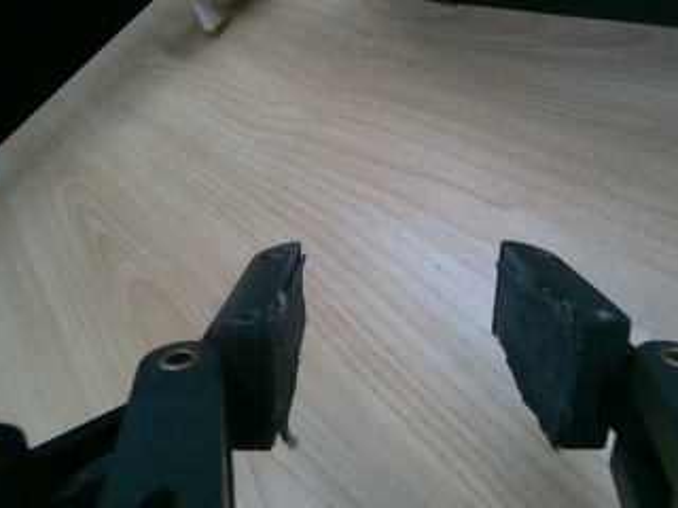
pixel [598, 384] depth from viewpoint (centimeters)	7.0
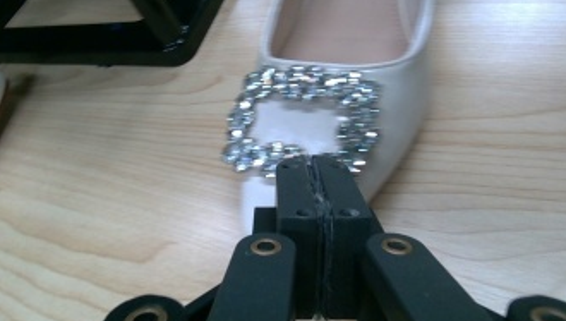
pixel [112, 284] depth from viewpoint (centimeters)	16.7
